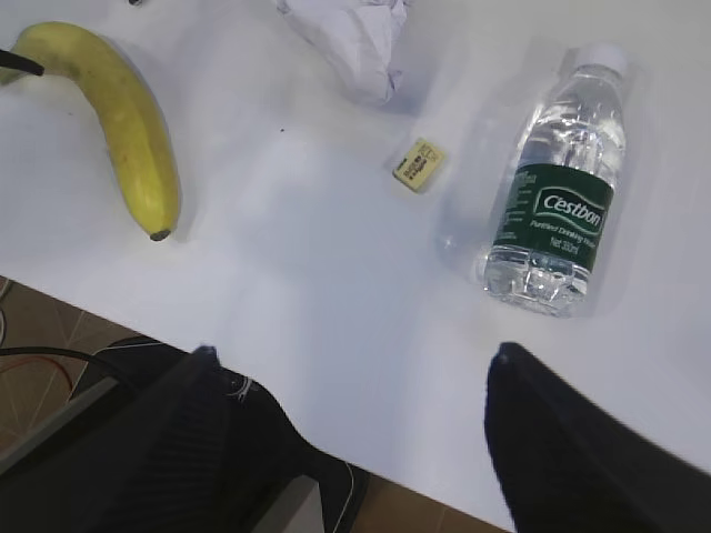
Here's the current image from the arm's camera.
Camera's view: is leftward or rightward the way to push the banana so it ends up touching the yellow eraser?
Rightward.
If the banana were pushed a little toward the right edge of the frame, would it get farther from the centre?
No.
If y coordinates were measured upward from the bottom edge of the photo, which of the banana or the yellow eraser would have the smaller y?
The yellow eraser.
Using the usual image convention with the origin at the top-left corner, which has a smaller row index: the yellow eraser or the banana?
The banana.
